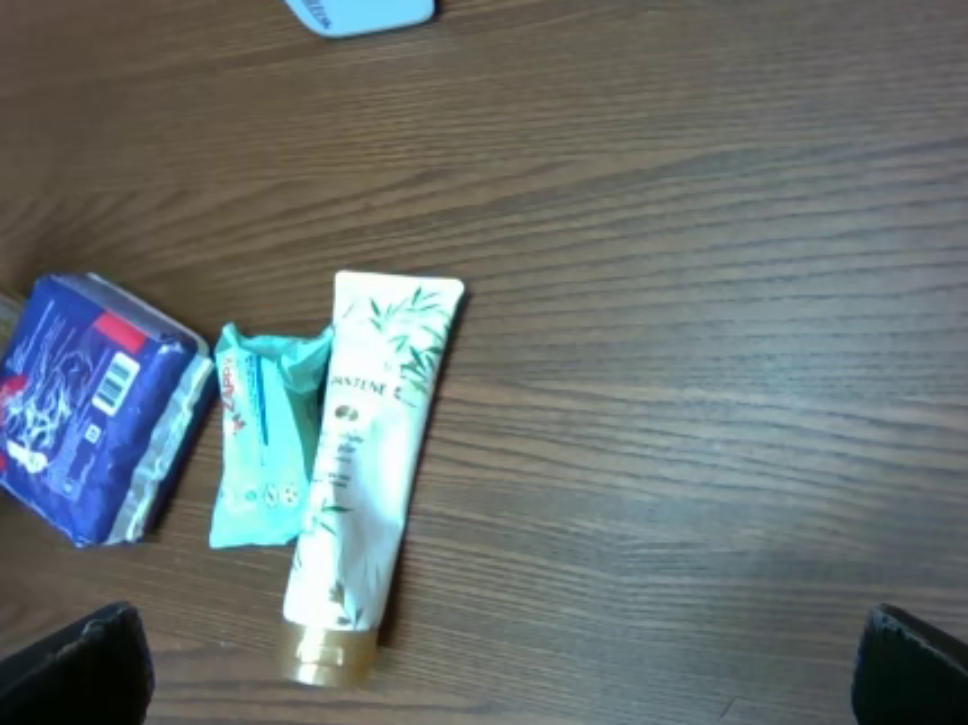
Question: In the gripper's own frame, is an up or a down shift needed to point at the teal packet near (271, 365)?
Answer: down

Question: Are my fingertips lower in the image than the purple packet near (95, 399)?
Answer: yes

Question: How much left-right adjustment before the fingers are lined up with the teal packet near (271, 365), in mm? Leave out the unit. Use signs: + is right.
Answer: -124

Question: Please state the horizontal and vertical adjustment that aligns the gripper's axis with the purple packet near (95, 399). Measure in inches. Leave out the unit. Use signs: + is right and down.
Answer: [-9.0, 4.3]

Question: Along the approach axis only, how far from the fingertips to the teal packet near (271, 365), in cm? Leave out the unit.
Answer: 28.9

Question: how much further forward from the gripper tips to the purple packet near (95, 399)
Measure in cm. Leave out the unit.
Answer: 29.2

